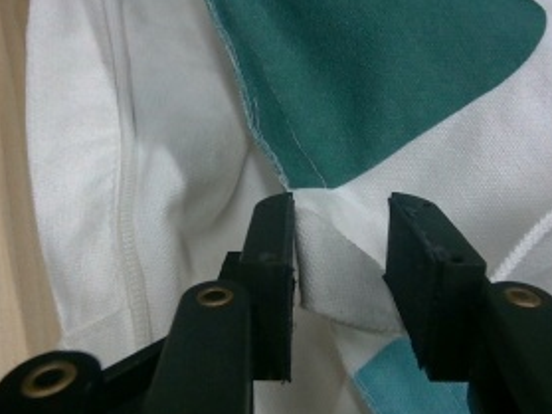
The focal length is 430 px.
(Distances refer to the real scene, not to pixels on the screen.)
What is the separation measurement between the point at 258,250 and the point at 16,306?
104 millimetres

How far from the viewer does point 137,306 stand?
11.2 centimetres

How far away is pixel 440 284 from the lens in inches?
2.82

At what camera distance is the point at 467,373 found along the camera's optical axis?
0.239ft

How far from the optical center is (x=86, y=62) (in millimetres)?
164

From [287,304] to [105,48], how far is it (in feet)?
0.47

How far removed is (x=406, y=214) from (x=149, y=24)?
0.15 meters

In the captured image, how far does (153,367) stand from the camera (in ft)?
0.22

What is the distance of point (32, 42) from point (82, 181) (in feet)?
0.20

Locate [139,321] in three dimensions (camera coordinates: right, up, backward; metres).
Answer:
(-0.030, -0.025, -0.098)

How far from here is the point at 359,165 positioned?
0.505 ft

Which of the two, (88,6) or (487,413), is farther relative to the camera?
(88,6)

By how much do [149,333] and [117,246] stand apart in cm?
3.8

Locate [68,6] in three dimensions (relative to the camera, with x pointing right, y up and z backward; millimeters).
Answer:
(-81, 78, -171)

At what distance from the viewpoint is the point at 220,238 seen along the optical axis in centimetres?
15.3

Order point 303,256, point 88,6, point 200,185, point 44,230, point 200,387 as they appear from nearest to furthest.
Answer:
point 200,387
point 303,256
point 44,230
point 200,185
point 88,6

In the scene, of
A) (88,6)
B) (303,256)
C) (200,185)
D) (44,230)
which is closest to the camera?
(303,256)

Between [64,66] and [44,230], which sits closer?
[44,230]

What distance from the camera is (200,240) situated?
14.7cm

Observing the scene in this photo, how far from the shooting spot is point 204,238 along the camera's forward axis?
0.15m

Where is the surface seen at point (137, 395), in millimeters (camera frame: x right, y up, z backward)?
(-20, -28, -66)

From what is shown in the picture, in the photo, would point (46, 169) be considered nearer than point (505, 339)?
No

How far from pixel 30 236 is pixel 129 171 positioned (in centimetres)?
4.4
